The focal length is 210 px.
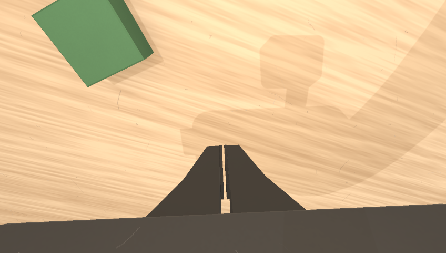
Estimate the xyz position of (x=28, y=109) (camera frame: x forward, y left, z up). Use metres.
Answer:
(0.160, 0.146, 0.012)

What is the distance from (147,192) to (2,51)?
148mm

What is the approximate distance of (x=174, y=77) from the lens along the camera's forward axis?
5.91 inches

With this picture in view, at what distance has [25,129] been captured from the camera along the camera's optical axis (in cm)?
16.9

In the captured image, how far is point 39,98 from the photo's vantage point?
0.156m

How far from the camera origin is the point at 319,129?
17.4cm

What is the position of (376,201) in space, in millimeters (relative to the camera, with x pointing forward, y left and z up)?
(218, -157, -76)

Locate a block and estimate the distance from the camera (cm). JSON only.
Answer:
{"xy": [94, 36], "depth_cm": 11.5}

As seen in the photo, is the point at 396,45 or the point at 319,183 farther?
the point at 319,183

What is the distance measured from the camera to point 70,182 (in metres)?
0.197

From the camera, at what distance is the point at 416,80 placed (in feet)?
0.508

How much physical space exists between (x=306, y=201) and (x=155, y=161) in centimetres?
15.3

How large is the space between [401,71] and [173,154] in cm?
18.4

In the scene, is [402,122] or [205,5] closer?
[205,5]

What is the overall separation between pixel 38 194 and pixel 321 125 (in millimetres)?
266

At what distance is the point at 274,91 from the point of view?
0.157 meters

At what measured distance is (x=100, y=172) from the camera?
191mm

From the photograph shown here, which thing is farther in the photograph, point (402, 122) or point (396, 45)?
point (402, 122)
